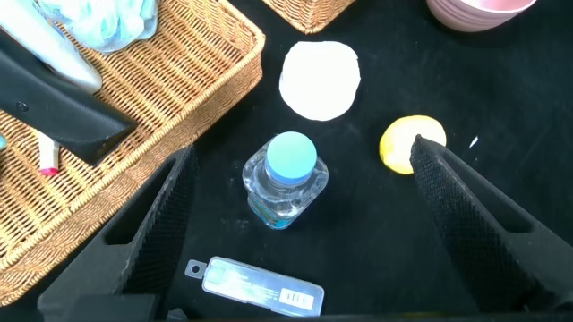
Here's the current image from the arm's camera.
Give the 3D distance separating the point at (373, 28) and the bottle seen at (286, 179). [cm]

34.8

Which of the point at (508, 251) and the bottle seen at (286, 179) is at the front, depth-wise?

point at (508, 251)

How much further away from here is the point at (373, 28) than the point at (57, 249) (cm)?

14.6

The point at (503, 157) closer than the point at (331, 301)? Yes or no?

no

Could you estimate how far the point at (383, 233) is from the camera (cm)?

33.2

depth from camera for the point at (359, 161)
[cm]

35.7

How much distance lies between the point at (359, 161) and the point at (331, 301), point to point (cm)?

16.3

